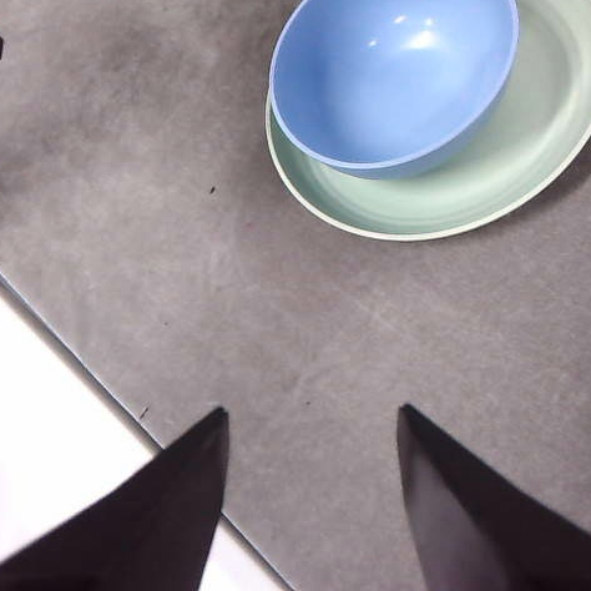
**If one sentence says the blue bowl at (388, 80) is not left of centre and another says the blue bowl at (388, 80) is not right of centre, which sentence is wrong, the first or the second?**
the second

**Which way must the camera pan, left or right, for the blue bowl at (388, 80) to arrive at the middle of the frame?**
right

